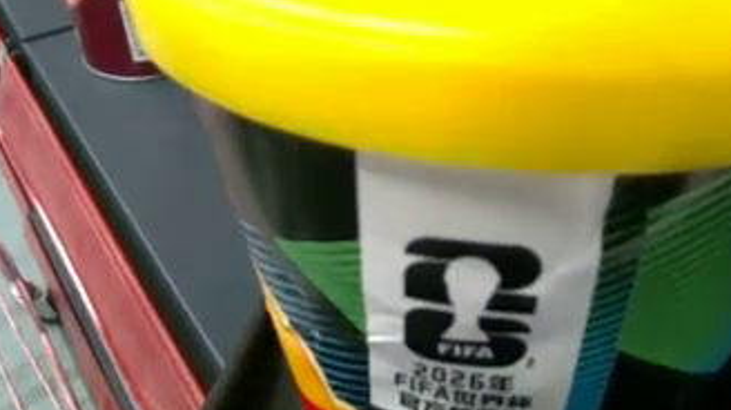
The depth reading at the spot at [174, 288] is 28.1 cm.
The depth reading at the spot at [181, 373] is 25.8 cm.
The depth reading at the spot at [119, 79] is 38.0 cm.
